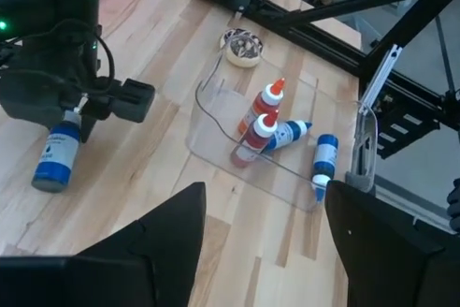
**Question:** If the arm was aimed at the blue candy-colour bottle at column 56, row 161 but stopped at the small blue-capped bottle at column 326, row 153, on which side of its target did it miss, left or right?
**Answer:** Right.

**Question:** Sorting objects by depth in ascending order, with depth measured from the camera, which comes first, the blue candy-colour bottle at column 56, row 161 or the small blue-capped bottle at column 326, row 153?
**Answer:** The blue candy-colour bottle.

